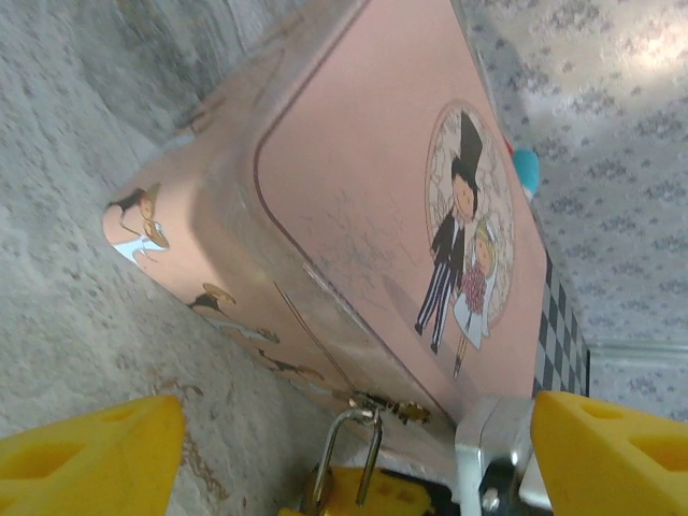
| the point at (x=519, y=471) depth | 13.1 cm |
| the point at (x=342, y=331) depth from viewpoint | 14.3 cm |
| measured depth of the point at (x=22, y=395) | 13.2 cm |
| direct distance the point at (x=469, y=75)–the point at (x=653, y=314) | 81.4 cm |
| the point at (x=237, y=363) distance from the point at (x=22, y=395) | 8.2 cm |
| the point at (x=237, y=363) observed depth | 19.6 cm |
